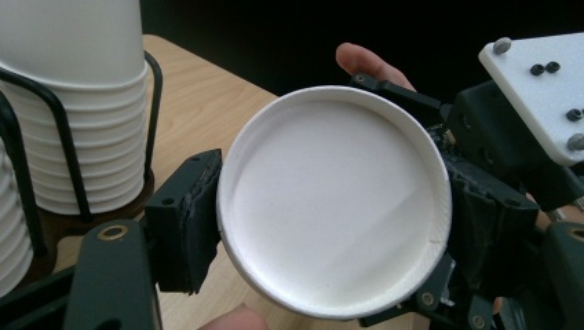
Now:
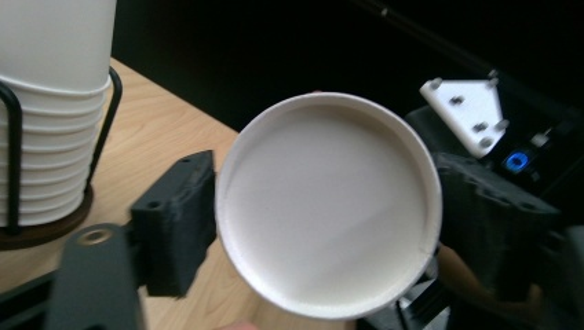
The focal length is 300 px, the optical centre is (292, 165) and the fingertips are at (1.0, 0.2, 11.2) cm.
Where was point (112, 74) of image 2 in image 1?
[151, 63]
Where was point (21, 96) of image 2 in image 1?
[61, 96]
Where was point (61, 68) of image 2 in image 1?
[93, 63]
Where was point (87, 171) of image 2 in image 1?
[143, 159]
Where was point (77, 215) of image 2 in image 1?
[140, 201]
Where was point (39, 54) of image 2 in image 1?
[69, 52]
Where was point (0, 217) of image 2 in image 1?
[73, 207]
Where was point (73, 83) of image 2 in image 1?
[108, 77]
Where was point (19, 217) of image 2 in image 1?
[89, 206]
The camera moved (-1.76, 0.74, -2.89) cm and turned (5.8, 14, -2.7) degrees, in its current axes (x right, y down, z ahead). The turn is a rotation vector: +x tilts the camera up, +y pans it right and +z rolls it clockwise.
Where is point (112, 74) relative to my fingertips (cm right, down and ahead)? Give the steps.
Match in image 1: (151, 63)
Lens distortion: small
Corrected for the turn = (151, 63) rotated by (-5.8, -14, 2.7) degrees = (60, 73)
Disparity in x = 60 − 112 = -52 px
Pixels from centre = 60 − 292 = -232 px
Depth = (focal length × move right − pixels from centre × move ahead) ÷ disparity = (300 × (-1.76) − (-232) × (-2.89)) ÷ (-52) = (-528 − 670.48) ÷ (-52) = -1198.48 ÷ (-52) = 23.0 cm
Right of the camera = (x − centre x) × depth ÷ focal length = (112 − 292) × 23.0 ÷ 300 = -13.8 cm
Down from the camera = (y − centre y) × depth ÷ focal length = (74 − 165) × 23.0 ÷ 300 = -7.0 cm
From the fingertips = (right, down, depth) − fingertips = (-13.8, -7.0, 23.0) − (1.0, 0.2, 11.2) = (-14.8, -7.2, 11.8) cm
Is that point where the fingertips would close? no
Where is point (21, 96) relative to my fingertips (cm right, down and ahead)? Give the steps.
Match in image 1: (61, 96)
Lens distortion: small
Corrected for the turn = (61, 96) rotated by (-5.8, -14, 2.7) degrees = (-74, 98)
Disparity in x = -74 − 21 = -95 px
Pixels from centre = -74 − 292 = -366 px
Depth = (focal length × move right − pixels from centre × move ahead) ÷ disparity = (300 × (-1.76) − (-366) × (-2.89)) ÷ (-95) = (-528 − 1057.74) ÷ (-95) = -1585.74 ÷ (-95) = 16.7 cm
Right of the camera = (x − centre x) × depth ÷ focal length = (21 − 292) × 16.7 ÷ 300 = -15.1 cm
Down from the camera = (y − centre y) × depth ÷ focal length = (96 − 165) × 16.7 ÷ 300 = -3.8 cm
From the fingertips = (right, down, depth) − fingertips = (-15.1, -3.8, 16.7) − (1.0, 0.2, 11.2) = (-16.1, -4.0, 5.5) cm
Is that point where the fingertips would close? no
